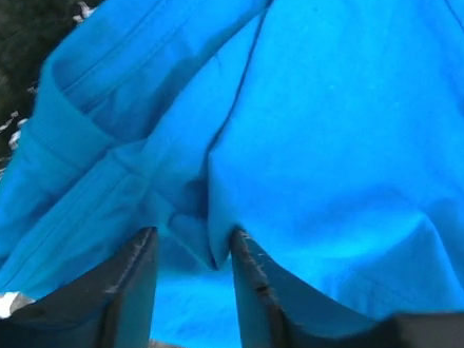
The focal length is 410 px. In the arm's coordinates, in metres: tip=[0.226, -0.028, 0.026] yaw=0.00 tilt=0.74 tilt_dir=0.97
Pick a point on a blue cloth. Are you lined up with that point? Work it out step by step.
Blue cloth: at (323, 94)
Spot straight below the gripper: (187, 238)
Gap right in the image ≈ 0.063 m
Gap up in the image ≈ 0.052 m
Image right, in the arm's axes = (cos(yaw), sin(yaw)) = (cos(0.00), sin(0.00)) = (1.000, 0.000)
Image up, in the arm's axes = (-sin(yaw), cos(yaw)) = (0.000, 1.000)
Move = gap right × image right + gap up × image up = 0.063 × (1.000, 0.000) + 0.052 × (0.000, 1.000) = (0.063, 0.052) m
New position = tip + move = (0.226, -0.028) + (0.063, 0.052) = (0.289, 0.024) m
Distance to move = √(0.063² + 0.052²) = 0.082 m
Lined up (within 0.02 m)? 0.082 ≥ 0.02, so no
